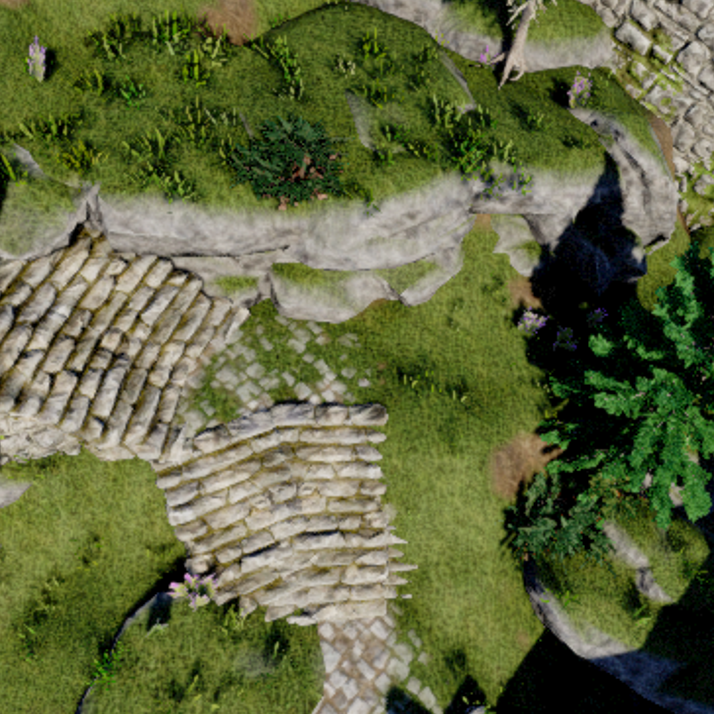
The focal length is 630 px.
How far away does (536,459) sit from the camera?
42.8 feet

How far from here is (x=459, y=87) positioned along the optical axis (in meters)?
13.7

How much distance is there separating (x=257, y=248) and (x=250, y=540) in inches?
218

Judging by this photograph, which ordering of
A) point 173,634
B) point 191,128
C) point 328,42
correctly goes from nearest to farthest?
1. point 173,634
2. point 191,128
3. point 328,42

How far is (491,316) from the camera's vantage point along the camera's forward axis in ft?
45.0

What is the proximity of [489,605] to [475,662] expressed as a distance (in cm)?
109

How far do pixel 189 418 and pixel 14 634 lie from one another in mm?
4578

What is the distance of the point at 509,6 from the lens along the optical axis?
1469cm

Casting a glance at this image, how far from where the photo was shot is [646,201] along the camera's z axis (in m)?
13.3

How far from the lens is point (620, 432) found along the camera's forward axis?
12.6 m

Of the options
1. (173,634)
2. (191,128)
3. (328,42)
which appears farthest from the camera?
(328,42)

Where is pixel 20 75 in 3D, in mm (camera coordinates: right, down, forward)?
(-6139, -5233, 12511)

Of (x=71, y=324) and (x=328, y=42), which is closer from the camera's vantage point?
(x=71, y=324)

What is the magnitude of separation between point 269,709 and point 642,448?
7885 millimetres

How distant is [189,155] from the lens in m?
12.3

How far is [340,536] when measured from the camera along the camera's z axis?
12160 millimetres

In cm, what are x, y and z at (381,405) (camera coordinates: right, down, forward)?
(55, 97, 1268)

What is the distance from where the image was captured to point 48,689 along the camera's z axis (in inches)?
443

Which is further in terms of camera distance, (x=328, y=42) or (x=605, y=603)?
(x=328, y=42)

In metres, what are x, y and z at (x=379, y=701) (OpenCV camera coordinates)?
(0.46, 6.18, 11.38)

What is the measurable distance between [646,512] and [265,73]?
1254cm

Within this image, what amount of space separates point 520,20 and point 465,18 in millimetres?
1628
